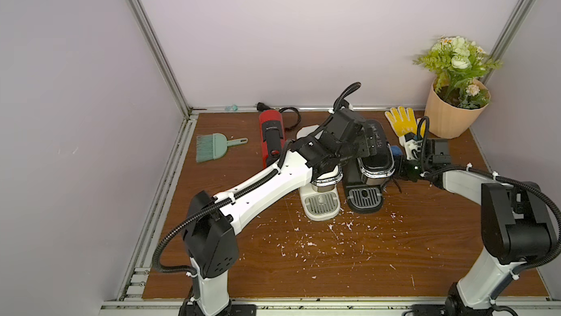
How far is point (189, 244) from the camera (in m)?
0.505
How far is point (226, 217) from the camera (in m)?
0.460
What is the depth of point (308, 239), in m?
0.884
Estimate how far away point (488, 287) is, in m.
0.576
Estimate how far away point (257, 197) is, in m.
0.492
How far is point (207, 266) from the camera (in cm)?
47.0
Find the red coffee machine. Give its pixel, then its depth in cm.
(272, 127), 91.3 cm
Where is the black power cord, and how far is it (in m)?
(260, 106), 1.246 m
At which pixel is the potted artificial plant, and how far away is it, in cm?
(459, 92), 105.4 cm
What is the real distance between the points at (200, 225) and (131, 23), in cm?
78.0
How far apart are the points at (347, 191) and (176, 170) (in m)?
0.630
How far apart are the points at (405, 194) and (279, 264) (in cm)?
46.5
